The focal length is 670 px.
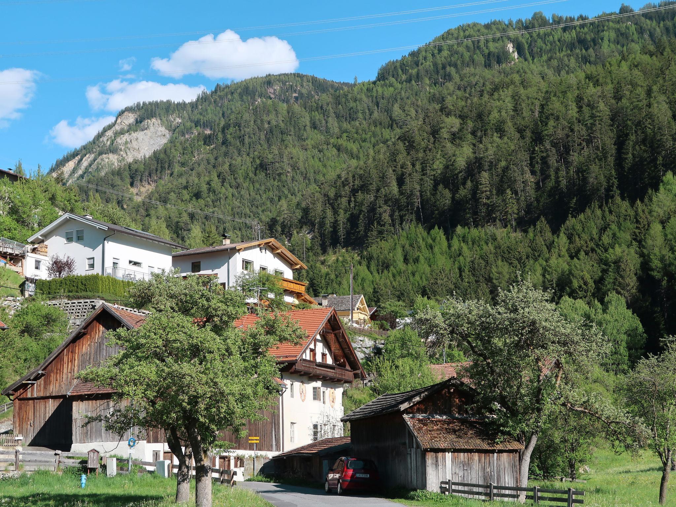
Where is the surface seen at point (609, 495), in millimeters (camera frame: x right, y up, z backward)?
(11621, -10365, -28688)

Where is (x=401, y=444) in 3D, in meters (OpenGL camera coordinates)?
(2.68, -8.02, -28.14)

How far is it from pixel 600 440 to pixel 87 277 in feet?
136

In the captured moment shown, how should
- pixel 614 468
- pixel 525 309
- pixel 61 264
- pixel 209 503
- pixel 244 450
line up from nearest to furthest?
pixel 209 503 → pixel 525 309 → pixel 244 450 → pixel 614 468 → pixel 61 264

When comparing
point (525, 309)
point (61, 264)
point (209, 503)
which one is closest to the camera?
point (209, 503)

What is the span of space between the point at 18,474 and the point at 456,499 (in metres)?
16.7

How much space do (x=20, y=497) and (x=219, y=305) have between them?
9.15 meters

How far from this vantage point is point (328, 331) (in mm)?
41750

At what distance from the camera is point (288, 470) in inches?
1406

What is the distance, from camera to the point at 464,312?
2648cm

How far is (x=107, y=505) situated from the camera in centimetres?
2078

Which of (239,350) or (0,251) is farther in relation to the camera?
(0,251)

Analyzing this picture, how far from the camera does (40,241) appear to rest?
67.2 meters

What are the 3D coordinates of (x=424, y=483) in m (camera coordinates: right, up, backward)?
(3.35, -8.88, -25.92)

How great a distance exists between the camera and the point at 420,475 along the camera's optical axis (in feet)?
86.3

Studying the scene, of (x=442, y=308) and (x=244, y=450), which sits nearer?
(x=442, y=308)

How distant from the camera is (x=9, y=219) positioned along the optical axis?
7031 cm

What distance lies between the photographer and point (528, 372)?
85.0 ft

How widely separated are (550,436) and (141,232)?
50.8 m

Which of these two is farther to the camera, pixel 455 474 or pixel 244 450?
pixel 244 450

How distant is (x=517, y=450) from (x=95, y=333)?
22.5m

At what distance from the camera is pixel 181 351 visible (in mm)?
19875

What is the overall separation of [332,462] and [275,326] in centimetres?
1507
